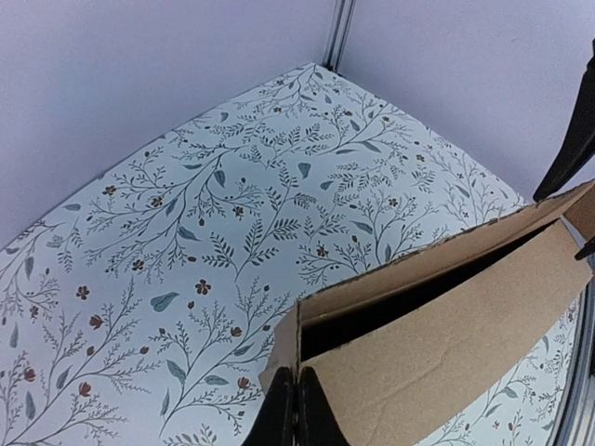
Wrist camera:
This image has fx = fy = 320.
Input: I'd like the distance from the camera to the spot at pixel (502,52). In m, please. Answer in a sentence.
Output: I'd estimate 0.429 m.
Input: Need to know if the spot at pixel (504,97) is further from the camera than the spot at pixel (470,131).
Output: No.
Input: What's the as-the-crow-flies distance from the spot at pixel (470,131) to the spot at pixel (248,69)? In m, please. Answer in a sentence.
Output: It's about 0.451 m.
